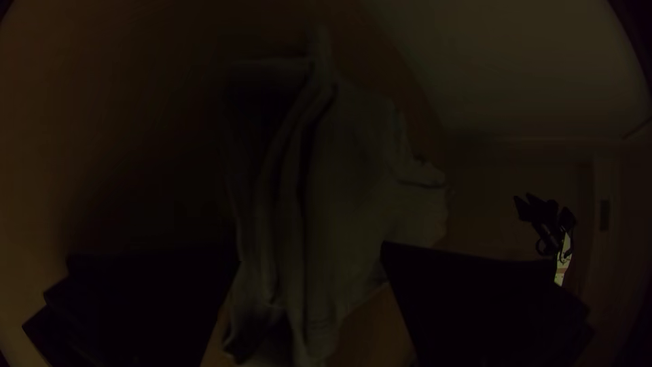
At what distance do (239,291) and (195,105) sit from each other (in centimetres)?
9.3

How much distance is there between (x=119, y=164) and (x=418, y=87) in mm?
562

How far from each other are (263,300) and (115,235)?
0.08m

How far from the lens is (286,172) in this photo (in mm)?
118

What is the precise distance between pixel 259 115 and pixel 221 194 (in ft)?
0.17

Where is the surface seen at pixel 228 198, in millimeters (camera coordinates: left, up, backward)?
(42, -6, -114)

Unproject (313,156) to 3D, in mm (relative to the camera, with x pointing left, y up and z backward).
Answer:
(-1, 16, -127)

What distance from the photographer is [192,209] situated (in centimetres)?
10.0

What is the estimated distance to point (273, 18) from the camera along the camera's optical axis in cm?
13.8

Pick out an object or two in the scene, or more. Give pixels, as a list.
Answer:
- bunched cloth (354,177)

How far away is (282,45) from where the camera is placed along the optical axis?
0.475ft

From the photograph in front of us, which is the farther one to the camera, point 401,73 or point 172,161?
point 401,73

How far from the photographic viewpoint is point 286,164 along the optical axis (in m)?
0.12

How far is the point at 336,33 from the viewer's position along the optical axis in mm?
202

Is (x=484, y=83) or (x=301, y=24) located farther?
(x=484, y=83)

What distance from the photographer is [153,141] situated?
8.5cm

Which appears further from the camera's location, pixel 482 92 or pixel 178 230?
pixel 482 92

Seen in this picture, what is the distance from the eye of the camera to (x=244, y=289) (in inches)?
3.99
